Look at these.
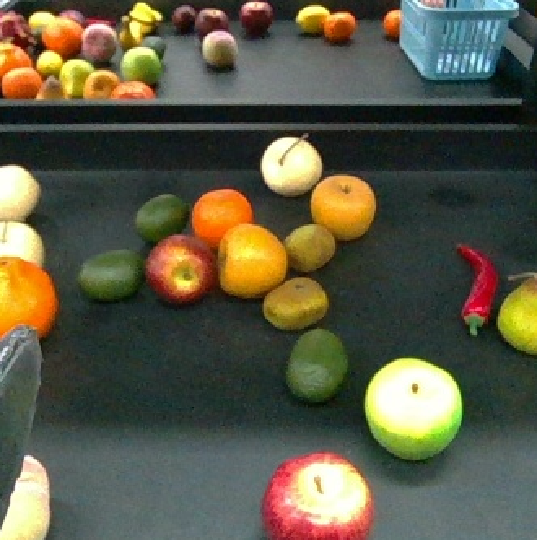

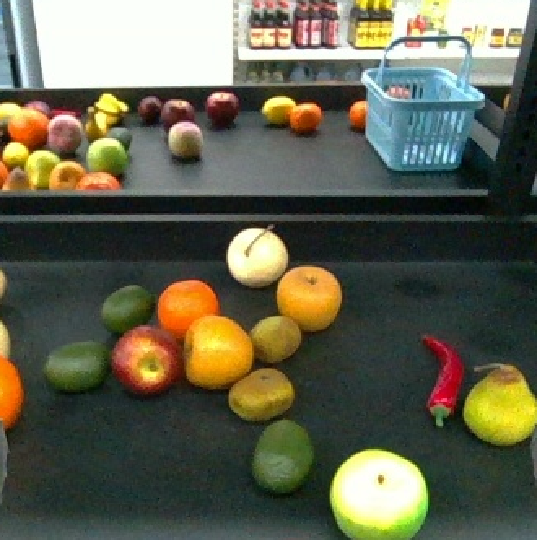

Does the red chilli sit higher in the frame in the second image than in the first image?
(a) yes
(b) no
(b)
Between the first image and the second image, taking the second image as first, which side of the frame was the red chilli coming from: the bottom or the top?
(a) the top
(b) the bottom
(b)
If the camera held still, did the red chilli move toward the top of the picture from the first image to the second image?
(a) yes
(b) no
(b)
